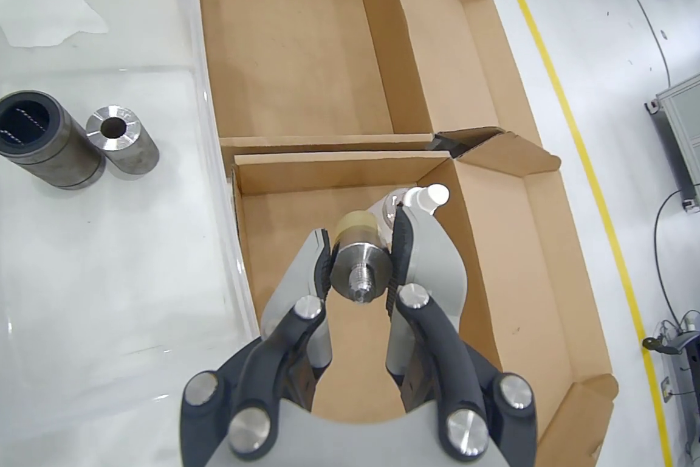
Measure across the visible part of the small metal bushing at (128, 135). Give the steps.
Real span ≈ 3.7 cm
Opposite edges: (107, 157), (140, 123)
Apparent span = sqrt((140 - 107)^2 + (157 - 123)^2) = 47 px
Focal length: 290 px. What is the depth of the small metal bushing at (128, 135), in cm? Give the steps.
Depth = focal length * real span / apparent span = 290 * 3.7 / 47 = 22.8 cm
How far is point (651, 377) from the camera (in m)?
1.451
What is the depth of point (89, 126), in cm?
21.1
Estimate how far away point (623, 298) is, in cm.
147.8
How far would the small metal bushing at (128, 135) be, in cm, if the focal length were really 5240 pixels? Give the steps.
Depth = focal length * real span / apparent span = 5240 * 3.7 / 47 = 412.5 cm
